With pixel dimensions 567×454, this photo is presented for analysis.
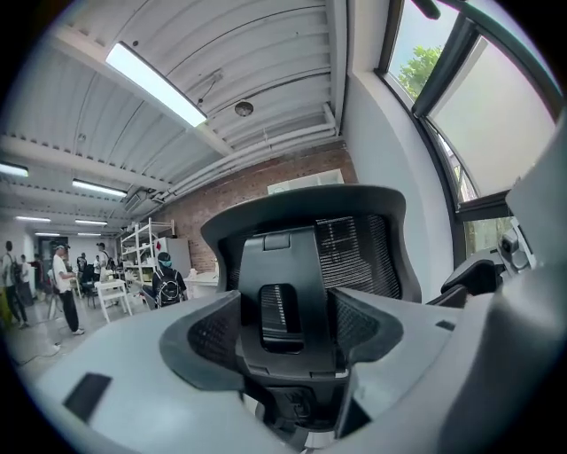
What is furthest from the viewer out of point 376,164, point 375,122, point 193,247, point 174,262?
point 193,247

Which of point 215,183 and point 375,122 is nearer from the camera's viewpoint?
point 375,122

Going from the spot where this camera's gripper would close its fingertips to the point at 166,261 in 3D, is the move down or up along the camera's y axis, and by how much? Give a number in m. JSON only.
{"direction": "down", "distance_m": 0.434}

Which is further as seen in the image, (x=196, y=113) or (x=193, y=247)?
(x=193, y=247)

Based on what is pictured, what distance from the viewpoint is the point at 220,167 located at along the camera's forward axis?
2.144m

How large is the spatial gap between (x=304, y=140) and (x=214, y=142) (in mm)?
1371

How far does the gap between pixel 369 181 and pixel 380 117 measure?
791mm

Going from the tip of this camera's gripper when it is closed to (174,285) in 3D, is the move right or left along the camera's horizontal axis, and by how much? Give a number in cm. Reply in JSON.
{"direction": "left", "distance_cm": 139.1}

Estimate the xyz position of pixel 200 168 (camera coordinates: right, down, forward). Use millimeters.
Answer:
(-1841, -1242, 2549)

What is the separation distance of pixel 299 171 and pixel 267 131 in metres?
0.907

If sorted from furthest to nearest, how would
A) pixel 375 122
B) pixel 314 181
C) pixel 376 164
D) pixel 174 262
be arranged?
pixel 174 262 → pixel 314 181 → pixel 376 164 → pixel 375 122

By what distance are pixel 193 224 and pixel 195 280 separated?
4.380 ft

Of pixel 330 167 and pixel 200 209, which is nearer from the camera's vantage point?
pixel 330 167

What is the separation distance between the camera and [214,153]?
2.238 meters

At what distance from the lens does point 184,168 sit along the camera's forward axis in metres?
2.362

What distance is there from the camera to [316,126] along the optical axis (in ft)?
5.154

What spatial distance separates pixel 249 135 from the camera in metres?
2.006

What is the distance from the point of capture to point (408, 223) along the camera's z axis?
882 millimetres

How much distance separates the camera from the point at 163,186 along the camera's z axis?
247.0 centimetres

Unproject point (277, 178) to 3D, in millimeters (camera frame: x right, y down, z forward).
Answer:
(-112, -785, 2185)

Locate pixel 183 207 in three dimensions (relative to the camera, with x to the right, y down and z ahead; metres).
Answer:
(-2.390, -0.413, 2.745)

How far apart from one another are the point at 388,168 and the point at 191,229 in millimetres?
3475

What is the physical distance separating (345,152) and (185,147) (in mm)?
2730

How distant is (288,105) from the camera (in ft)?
5.094

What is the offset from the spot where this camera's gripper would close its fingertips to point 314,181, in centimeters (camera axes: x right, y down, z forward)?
(41.6, -66.6, 168.2)

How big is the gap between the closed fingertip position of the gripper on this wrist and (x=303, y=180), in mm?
1818

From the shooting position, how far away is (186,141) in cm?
171.3
